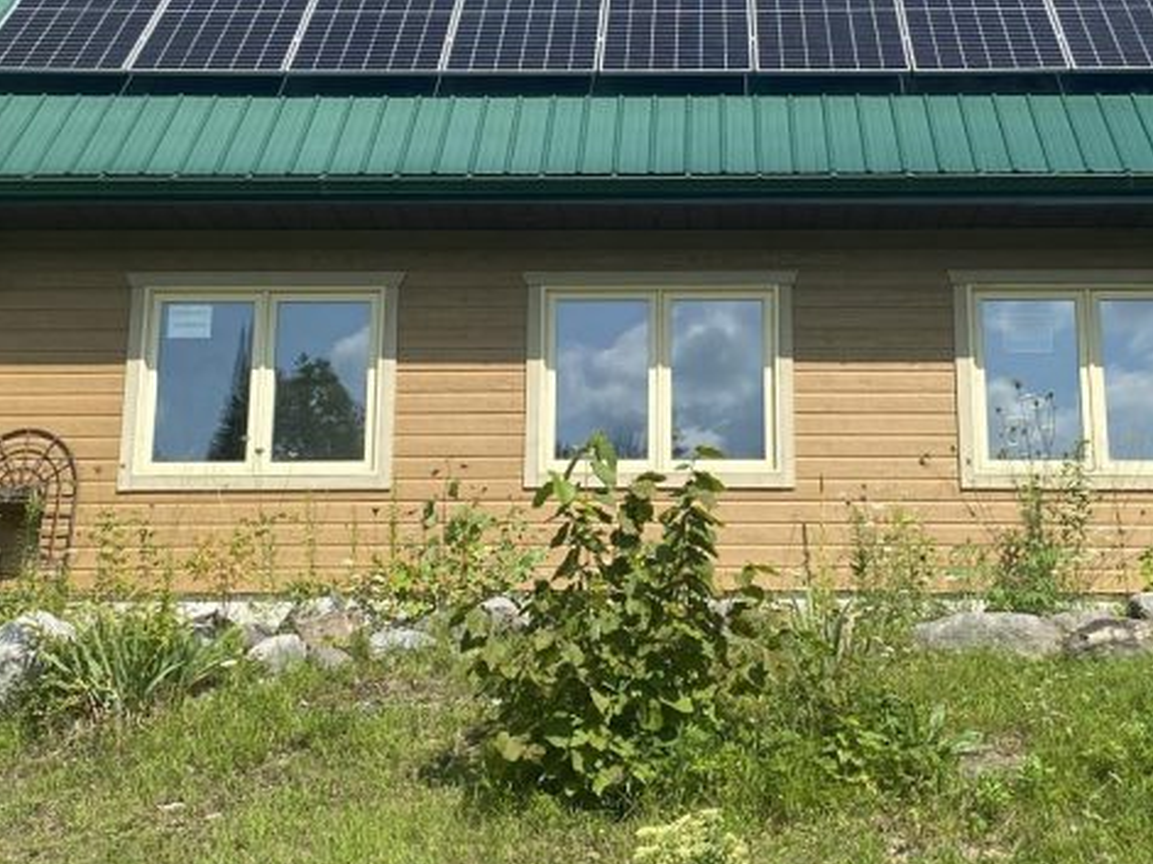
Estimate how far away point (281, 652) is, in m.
8.47
